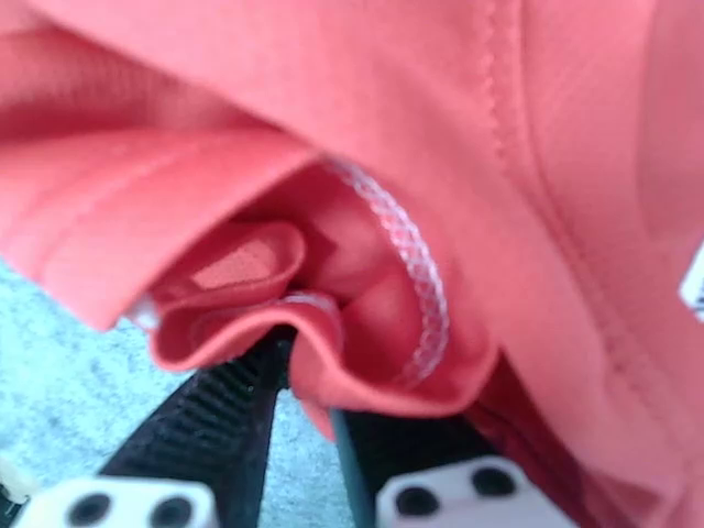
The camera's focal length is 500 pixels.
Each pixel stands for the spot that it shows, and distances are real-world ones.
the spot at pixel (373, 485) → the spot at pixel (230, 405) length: 3 cm
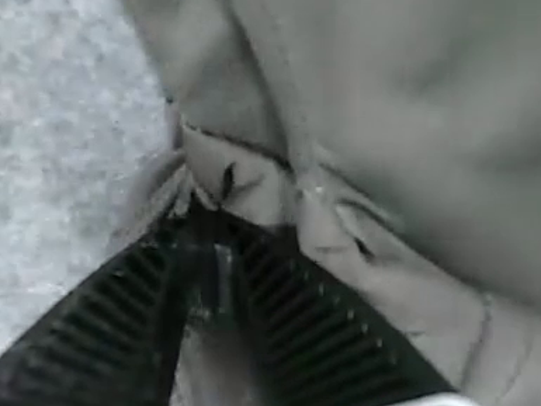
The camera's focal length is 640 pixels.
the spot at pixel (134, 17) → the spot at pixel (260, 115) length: 3 cm
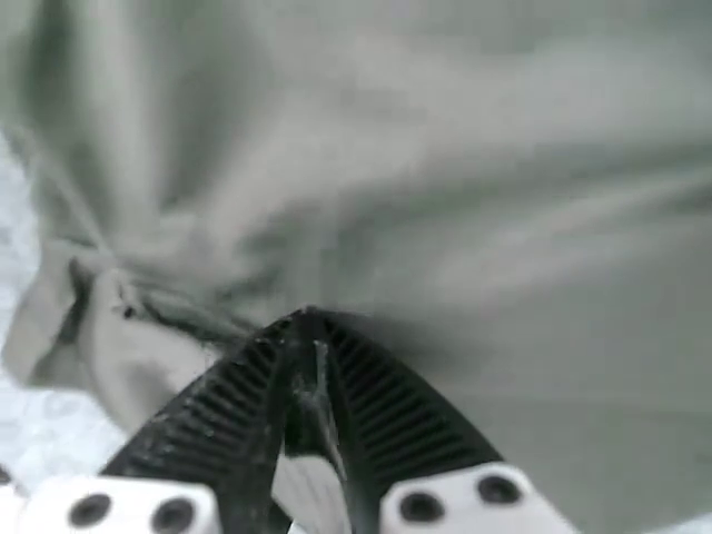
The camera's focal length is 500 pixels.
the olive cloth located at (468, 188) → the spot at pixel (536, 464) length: 8 cm
